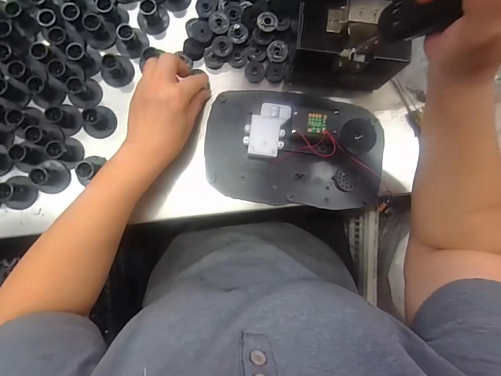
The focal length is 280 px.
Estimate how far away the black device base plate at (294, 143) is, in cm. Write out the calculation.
Opposite edges: (204, 141), (382, 158)
Actual size ≈ 22.6 cm
Size in pixels = √((382 − 204)² + (158 − 141)²) = 179 px
Distance = focal length × actual size ÷ size in pixels = 280 × 22.6 ÷ 179 = 35.4 cm
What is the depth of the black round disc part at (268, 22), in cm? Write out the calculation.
Opposite edges: (256, 21), (278, 21)
Actual size ≈ 2.9 cm
Size in pixels = 278 − 256 = 22 px
Distance = focal length × actual size ÷ size in pixels = 280 × 2.9 ÷ 22 = 36.9 cm
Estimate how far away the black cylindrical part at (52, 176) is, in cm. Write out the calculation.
Opposite edges: (40, 163), (63, 190)
Actual size ≈ 4.4 cm
Size in pixels = √((63 − 40)² + (190 − 163)²) = 35 px
Distance = focal length × actual size ÷ size in pixels = 280 × 4.4 ÷ 35 = 35.2 cm
